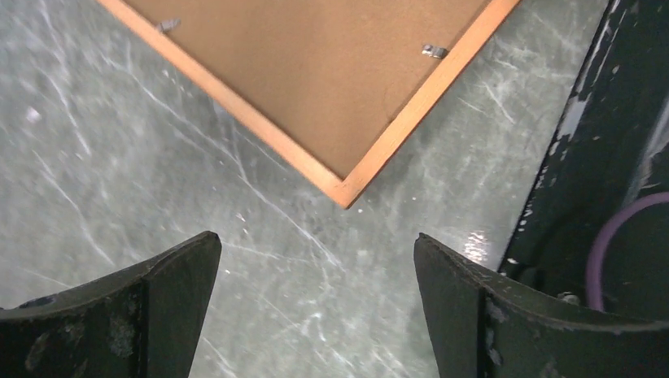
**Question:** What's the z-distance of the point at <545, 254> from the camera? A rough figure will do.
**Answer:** 0.27 meters

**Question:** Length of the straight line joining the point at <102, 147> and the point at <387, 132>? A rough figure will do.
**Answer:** 0.26 meters

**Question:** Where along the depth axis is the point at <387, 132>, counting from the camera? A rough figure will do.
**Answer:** 0.24 meters

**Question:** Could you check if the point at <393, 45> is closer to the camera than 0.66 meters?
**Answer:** Yes

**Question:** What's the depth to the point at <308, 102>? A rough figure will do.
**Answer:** 0.27 meters

